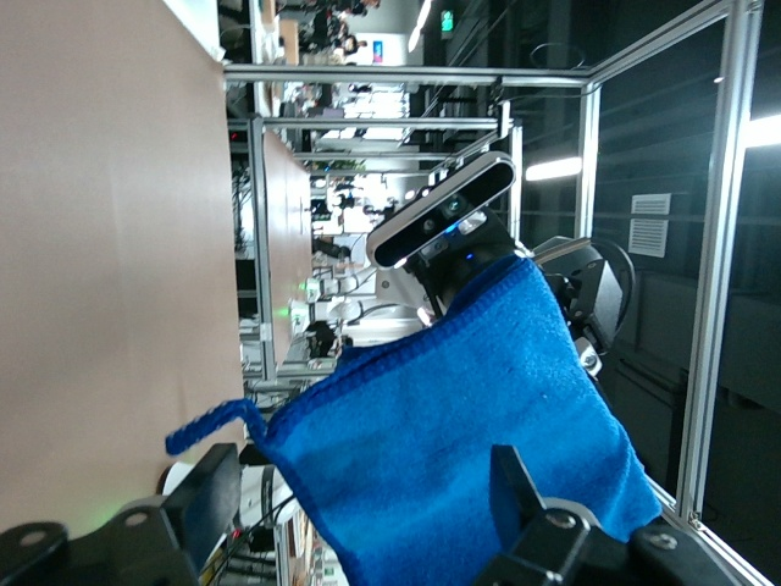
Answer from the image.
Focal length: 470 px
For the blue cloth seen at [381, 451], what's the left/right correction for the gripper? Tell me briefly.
About 0.5 centimeters to the right, I think.
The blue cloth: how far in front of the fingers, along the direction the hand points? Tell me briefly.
About 3.3 centimeters, forward only.
